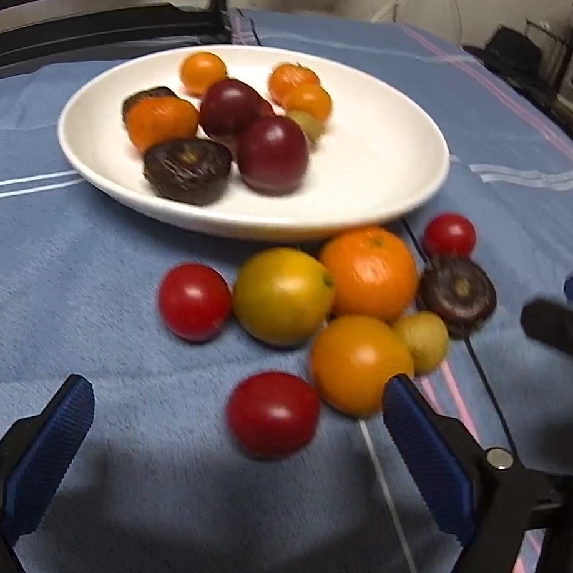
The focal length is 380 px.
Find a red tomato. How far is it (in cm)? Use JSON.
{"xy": [273, 413], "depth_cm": 11.6}
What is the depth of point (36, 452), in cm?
7.4
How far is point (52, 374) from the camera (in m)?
0.14
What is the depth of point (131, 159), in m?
0.23
